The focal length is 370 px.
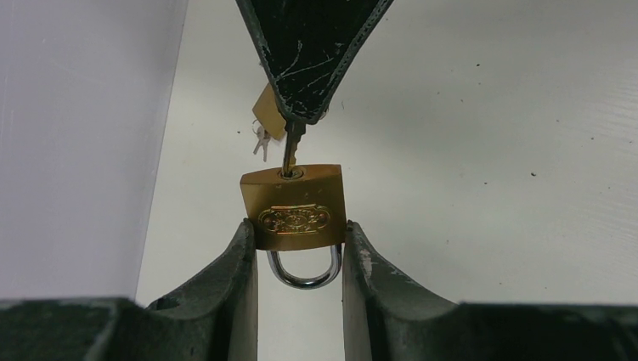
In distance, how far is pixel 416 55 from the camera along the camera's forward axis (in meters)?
0.380

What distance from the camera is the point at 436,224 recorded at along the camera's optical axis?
36.4cm

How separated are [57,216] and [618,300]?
0.763 m

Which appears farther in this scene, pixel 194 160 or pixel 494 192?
pixel 194 160

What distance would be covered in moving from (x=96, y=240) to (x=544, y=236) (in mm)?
723

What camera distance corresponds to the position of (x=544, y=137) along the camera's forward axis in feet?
1.012

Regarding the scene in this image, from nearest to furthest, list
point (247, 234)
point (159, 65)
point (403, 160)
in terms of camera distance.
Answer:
point (247, 234), point (403, 160), point (159, 65)

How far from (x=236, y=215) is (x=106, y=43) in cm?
36.7

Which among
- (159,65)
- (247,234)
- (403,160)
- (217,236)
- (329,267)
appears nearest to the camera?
(329,267)

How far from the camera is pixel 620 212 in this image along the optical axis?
27.7cm

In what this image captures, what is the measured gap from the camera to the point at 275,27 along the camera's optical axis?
100 mm

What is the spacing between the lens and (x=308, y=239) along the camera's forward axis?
0.119 m

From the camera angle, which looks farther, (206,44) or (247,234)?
(206,44)

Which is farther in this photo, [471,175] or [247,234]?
[471,175]

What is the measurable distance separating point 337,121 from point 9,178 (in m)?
0.527

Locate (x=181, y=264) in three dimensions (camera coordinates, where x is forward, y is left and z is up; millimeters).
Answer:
(646, 246, -150)

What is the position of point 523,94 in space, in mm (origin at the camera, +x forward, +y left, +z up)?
(318, -175, 74)

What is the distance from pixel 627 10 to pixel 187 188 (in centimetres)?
60.1

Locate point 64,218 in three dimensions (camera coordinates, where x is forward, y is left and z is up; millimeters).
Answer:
(632, 452, -68)

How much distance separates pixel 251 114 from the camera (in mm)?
537

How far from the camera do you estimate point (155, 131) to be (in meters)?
0.700

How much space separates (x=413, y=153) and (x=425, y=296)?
317 millimetres

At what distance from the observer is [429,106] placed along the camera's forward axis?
370mm
